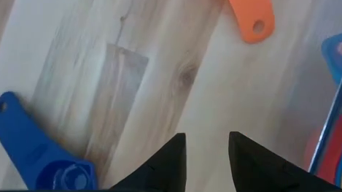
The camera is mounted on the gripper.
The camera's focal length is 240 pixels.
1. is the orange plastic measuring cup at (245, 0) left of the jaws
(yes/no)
no
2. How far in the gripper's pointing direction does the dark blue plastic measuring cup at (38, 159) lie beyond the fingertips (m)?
The dark blue plastic measuring cup at (38, 159) is 0.068 m ahead.
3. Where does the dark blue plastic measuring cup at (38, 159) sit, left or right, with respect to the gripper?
Left, I think.
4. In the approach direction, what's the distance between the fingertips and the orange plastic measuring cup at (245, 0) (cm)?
I'd say 10.7 cm.
